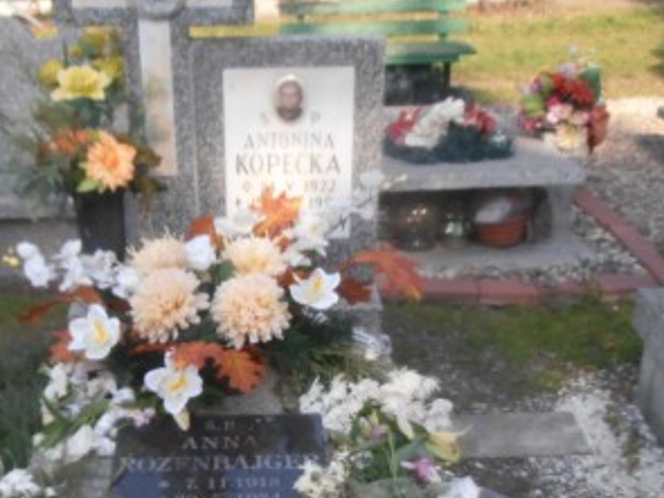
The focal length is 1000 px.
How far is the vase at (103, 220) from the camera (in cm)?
295.5
